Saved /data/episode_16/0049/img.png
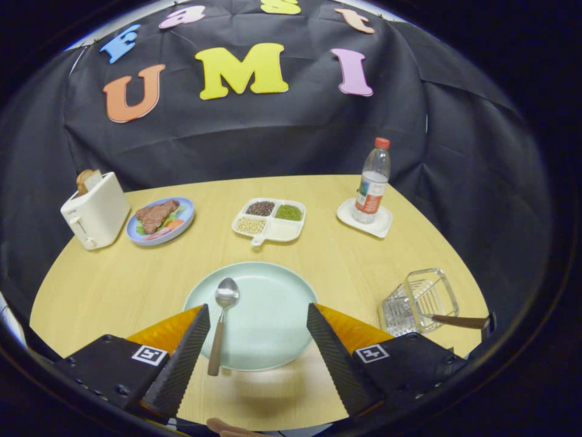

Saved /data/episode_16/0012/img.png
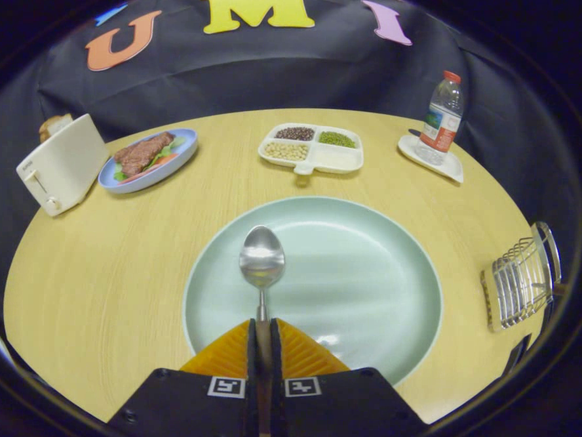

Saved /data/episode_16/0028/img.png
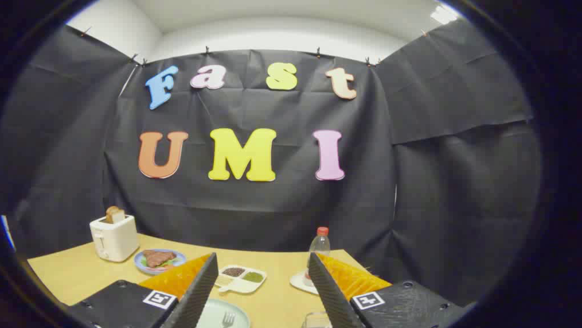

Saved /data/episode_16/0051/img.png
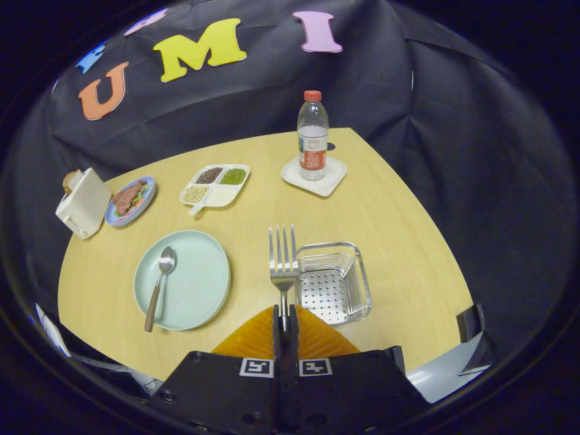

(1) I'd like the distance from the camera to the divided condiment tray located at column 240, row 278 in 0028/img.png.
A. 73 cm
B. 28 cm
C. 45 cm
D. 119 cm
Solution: C
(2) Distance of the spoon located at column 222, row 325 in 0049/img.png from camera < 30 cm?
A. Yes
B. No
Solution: A
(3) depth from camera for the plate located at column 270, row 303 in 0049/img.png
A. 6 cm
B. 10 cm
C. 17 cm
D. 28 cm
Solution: D
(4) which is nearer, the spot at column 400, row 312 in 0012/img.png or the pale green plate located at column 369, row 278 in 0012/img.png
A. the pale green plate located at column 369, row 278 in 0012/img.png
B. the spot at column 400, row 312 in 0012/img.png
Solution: B
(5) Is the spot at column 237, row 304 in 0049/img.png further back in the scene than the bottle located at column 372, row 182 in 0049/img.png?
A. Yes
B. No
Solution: B
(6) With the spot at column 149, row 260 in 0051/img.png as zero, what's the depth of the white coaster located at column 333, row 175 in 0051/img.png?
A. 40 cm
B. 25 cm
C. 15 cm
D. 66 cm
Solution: C
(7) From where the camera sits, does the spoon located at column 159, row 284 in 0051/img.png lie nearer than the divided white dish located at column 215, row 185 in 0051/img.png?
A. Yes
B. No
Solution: A
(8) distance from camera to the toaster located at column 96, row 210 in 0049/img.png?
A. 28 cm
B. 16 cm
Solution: A
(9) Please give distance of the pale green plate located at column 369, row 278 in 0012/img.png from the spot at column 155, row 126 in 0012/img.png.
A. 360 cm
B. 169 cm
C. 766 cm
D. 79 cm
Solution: D
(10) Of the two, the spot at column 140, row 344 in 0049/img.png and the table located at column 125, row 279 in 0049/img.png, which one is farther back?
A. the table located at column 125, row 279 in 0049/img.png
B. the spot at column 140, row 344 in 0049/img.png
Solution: A
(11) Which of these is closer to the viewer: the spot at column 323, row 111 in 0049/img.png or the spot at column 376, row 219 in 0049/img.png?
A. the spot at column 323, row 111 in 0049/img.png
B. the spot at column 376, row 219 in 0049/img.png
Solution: B
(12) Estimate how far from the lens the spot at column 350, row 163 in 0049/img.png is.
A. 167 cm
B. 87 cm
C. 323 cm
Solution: B
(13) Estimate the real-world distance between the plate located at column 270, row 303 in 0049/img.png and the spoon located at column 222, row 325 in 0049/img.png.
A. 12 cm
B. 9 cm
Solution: B
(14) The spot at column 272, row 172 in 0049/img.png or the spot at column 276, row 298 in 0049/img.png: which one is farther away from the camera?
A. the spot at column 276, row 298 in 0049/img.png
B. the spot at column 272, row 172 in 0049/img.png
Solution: B
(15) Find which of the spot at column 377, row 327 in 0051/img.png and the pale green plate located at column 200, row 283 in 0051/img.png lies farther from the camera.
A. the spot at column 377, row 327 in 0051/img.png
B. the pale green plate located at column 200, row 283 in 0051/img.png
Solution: B
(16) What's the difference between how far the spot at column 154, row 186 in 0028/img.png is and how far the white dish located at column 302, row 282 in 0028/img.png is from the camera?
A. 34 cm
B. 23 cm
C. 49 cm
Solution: A
